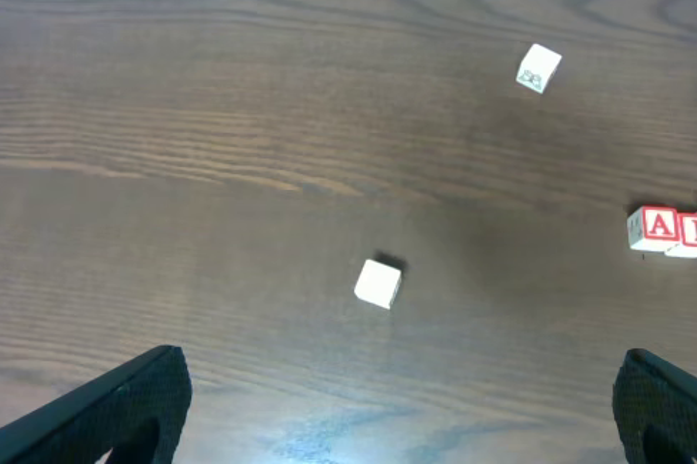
Operator: Judging by the image, how wide do you think the pale block at (380, 277) is? Report lengths in mm.
Robot: 33 mm.
Operator: Give the 3D distance separating the cube at (653, 227) and the pale block at (380, 277). Report lengths in mm.
Robot: 233 mm.
